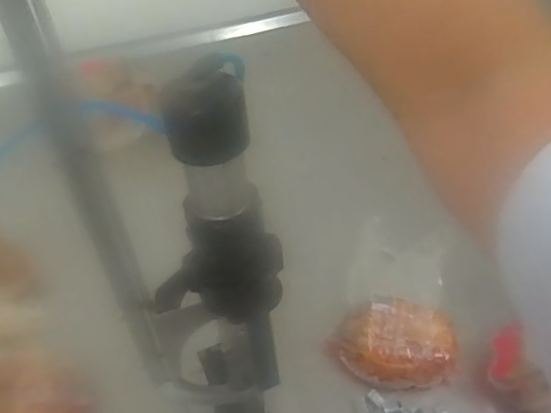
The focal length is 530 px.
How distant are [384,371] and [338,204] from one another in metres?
0.323

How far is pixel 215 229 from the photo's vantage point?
0.434m

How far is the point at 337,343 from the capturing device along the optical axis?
2.549ft

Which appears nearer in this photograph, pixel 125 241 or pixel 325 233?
pixel 125 241

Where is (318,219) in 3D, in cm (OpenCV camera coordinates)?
(7.8, 2.5, 97.3)

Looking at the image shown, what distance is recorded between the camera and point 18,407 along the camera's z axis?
679 mm

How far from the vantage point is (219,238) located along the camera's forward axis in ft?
1.434

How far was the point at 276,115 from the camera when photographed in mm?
959

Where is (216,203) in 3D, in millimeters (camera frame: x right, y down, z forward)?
(-48, -2, 426)

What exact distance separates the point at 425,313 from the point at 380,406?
14.3 centimetres

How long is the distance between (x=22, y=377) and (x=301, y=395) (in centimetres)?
37.2

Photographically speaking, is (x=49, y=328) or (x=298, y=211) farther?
(x=298, y=211)

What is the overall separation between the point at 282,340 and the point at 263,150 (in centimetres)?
36.5

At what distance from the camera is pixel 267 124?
3.153ft

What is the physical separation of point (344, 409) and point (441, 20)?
63.7 centimetres

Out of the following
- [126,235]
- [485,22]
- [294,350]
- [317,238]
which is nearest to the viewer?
[485,22]

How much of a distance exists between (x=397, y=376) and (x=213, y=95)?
532 mm

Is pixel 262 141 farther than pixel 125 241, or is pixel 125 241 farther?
pixel 262 141

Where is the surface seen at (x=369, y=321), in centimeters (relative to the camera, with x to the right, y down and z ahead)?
(13.4, 16.5, 75.6)

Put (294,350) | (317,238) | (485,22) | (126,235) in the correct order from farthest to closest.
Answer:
(317,238) > (294,350) > (126,235) > (485,22)

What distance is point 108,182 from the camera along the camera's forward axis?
2.293ft

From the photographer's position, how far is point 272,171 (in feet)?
3.232

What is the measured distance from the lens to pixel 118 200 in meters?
0.699
